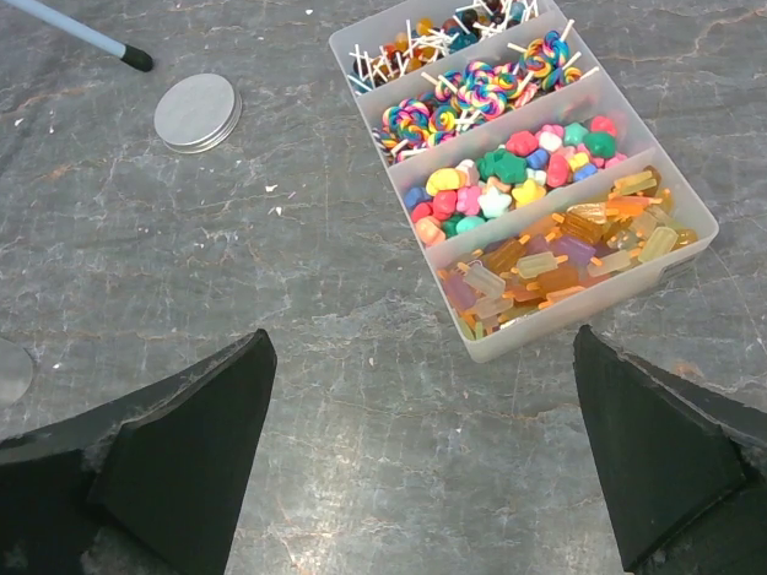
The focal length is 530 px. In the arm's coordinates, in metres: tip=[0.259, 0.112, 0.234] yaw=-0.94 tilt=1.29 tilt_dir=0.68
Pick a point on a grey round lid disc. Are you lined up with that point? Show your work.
Grey round lid disc: at (198, 103)
Spot straight below the gripper: (486, 435)
Offset right in the image ≈ -0.254 m
Offset up in the image ≈ 0.305 m
Image right, in the arm's axes = (cos(yaw), sin(yaw)) = (cos(-0.94), sin(-0.94)) = (0.590, -0.808)
Image up, in the arm's axes = (-sin(yaw), cos(yaw)) = (0.808, 0.590)
Move = offset right × image right + offset up × image up = -0.254 × (0.590, -0.808) + 0.305 × (0.808, 0.590) = (0.097, 0.385) m
New position = tip + move = (0.259, 0.112) + (0.097, 0.385) = (0.356, 0.497) m
Distance to move = √(0.097² + 0.385²) = 0.397 m
Lined up (within 0.02 m)? 0.397 ≥ 0.02, so no
